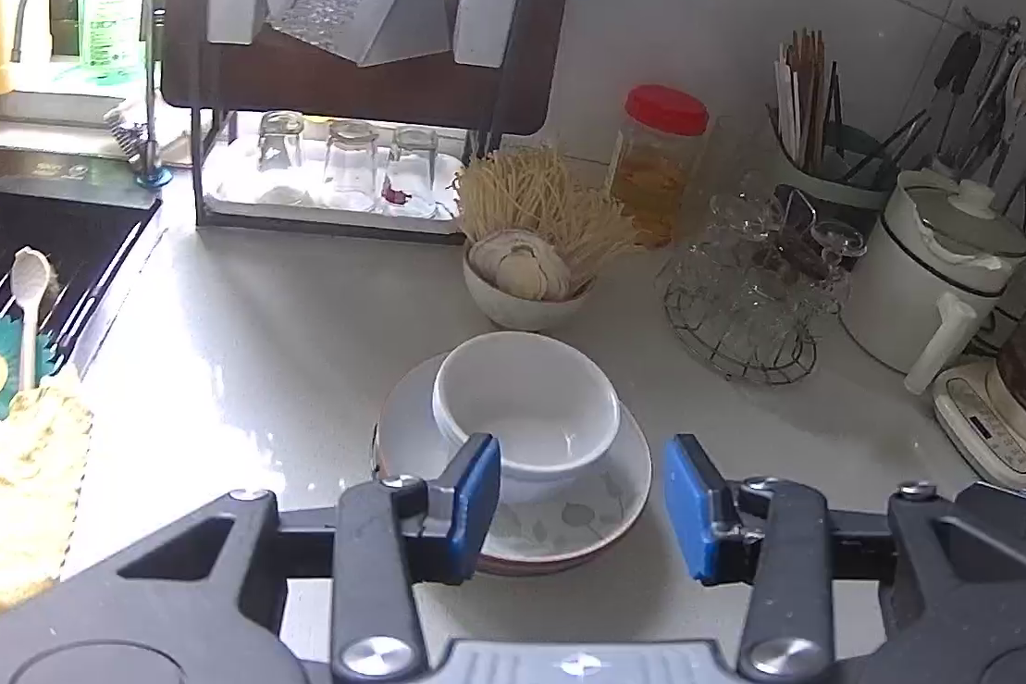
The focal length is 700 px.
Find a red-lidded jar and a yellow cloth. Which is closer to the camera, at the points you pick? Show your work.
Red-lidded jar: pixel (660, 141), depth ≈ 72.6 cm
Yellow cloth: pixel (12, 512), depth ≈ 32.3 cm
Comparison: 32.3 < 72.6
Closer to the camera: yellow cloth
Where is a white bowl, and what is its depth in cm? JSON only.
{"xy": [531, 391], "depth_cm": 48.9}
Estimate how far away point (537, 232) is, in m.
0.599
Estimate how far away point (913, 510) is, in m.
0.093
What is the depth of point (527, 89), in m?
0.696
